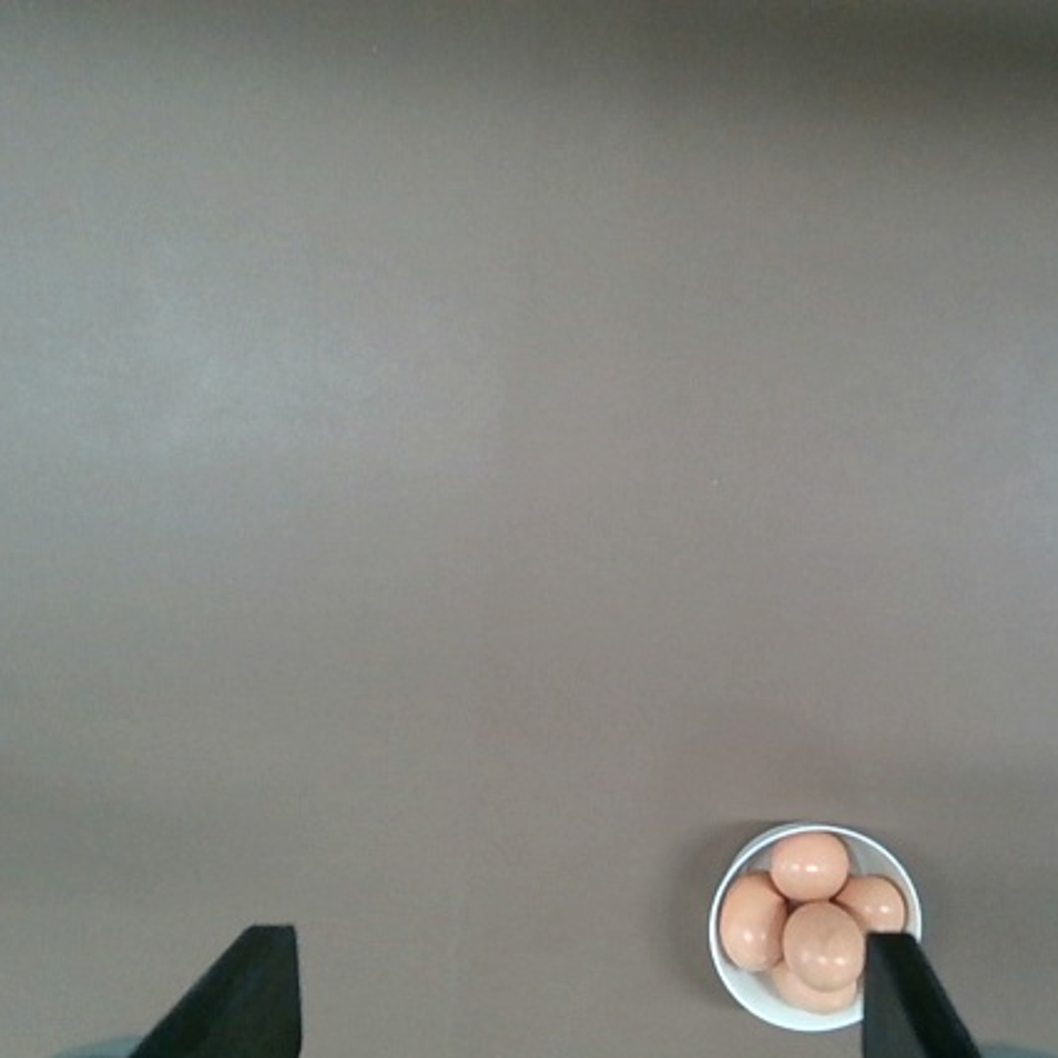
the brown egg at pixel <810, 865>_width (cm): 4
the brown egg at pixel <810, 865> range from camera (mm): 525
